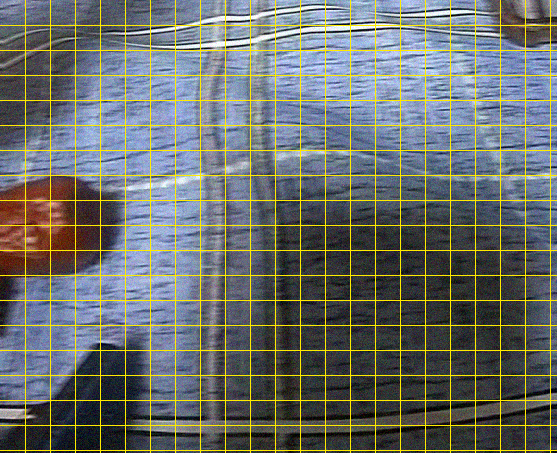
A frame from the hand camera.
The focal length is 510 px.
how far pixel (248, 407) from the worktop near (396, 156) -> 3.1 in
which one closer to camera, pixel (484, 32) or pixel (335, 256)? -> pixel (335, 256)
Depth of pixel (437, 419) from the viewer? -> 4.0 in
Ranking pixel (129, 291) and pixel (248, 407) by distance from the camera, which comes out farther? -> pixel (129, 291)
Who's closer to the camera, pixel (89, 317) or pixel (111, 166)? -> pixel (89, 317)
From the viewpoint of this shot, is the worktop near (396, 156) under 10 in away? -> yes
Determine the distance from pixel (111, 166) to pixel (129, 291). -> 1.8 in
